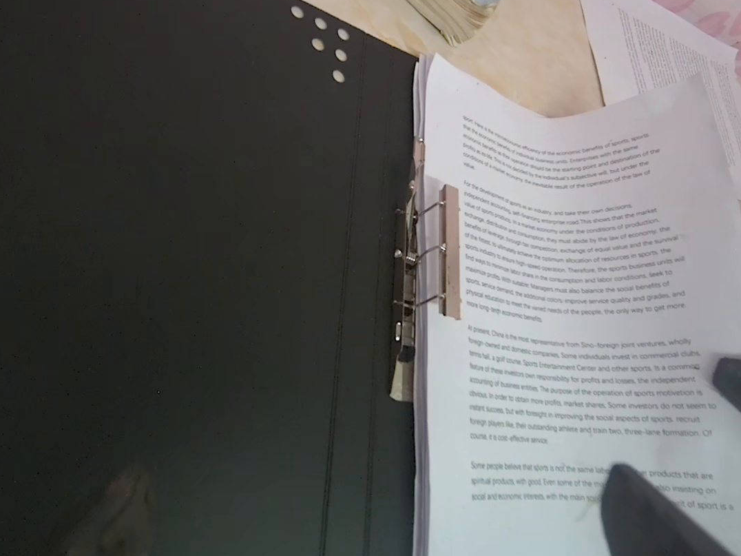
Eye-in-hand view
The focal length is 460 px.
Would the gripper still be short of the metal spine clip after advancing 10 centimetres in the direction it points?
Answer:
yep
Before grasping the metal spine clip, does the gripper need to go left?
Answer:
nope
